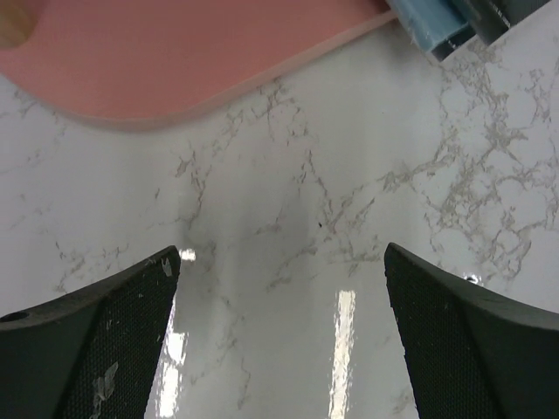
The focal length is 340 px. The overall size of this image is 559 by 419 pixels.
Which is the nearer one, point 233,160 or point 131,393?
point 131,393

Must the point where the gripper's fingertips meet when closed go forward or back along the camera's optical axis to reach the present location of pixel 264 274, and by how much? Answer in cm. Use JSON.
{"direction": "forward", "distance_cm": 6.3}

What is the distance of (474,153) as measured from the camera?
242mm

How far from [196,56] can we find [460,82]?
0.188 m

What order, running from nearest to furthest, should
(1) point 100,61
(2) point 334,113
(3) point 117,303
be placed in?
(3) point 117,303 → (1) point 100,61 → (2) point 334,113

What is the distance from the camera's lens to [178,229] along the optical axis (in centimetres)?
20.9

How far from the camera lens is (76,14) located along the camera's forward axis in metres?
0.189

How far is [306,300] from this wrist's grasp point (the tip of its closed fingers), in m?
0.076

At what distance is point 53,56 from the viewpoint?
0.604 feet

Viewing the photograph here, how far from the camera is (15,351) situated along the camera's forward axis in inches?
2.39

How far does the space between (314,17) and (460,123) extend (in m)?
0.127

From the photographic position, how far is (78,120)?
21.0cm

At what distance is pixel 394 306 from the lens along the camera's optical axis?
13.8 cm

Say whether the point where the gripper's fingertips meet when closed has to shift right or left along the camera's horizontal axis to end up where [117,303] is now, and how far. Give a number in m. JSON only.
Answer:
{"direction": "left", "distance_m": 0.046}

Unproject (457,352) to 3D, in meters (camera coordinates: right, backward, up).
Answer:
(0.044, -0.087, -0.037)

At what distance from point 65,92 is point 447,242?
0.817 feet

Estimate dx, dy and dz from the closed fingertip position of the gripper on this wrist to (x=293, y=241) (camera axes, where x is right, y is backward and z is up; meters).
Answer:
(0.007, -0.068, -0.001)

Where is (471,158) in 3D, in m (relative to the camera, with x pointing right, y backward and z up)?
(0.133, -0.241, 0.037)

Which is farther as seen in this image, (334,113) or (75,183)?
(334,113)

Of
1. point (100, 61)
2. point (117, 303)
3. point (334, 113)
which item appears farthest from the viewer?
point (334, 113)

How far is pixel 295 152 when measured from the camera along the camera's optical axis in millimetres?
225

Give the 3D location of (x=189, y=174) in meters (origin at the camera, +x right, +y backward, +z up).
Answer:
(-0.060, -0.215, 0.023)

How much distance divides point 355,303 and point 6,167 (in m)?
0.227

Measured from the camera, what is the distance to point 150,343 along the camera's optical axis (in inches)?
4.69

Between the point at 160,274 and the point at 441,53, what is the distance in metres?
0.197

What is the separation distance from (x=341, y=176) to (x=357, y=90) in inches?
2.49

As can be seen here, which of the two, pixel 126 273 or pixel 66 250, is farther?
pixel 66 250
